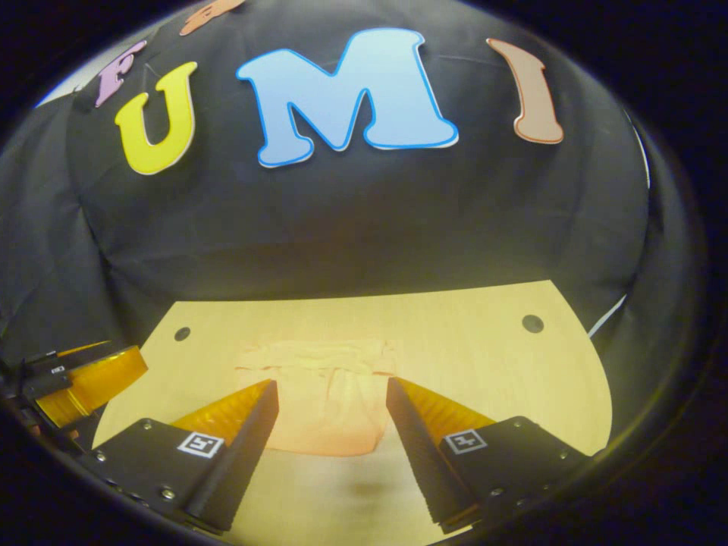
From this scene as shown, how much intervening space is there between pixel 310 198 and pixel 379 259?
19.8 cm

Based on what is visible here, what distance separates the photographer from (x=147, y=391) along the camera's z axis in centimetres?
36.8

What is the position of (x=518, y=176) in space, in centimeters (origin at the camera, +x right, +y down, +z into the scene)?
(28.8, -19.7, 34.4)

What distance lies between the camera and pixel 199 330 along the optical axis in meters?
0.586

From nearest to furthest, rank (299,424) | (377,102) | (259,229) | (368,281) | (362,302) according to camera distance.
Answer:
1. (377,102)
2. (299,424)
3. (259,229)
4. (368,281)
5. (362,302)

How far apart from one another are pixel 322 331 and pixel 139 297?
2.227ft

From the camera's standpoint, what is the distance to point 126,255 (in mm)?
494

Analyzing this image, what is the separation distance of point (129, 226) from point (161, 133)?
1.102 feet

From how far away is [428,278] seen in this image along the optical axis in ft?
1.738

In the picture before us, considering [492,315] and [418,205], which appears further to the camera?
[492,315]

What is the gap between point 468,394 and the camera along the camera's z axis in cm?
37.3

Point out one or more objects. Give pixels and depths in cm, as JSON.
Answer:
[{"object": "shirt", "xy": [319, 402], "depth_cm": 39.1}]

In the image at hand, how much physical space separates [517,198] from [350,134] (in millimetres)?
325

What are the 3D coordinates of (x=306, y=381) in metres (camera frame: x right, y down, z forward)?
(-0.110, 0.250, 0.439)

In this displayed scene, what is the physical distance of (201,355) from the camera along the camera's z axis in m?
0.502

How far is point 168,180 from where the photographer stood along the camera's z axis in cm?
37.9

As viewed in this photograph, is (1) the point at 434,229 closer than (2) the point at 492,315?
Yes

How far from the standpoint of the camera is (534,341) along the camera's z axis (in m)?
0.444
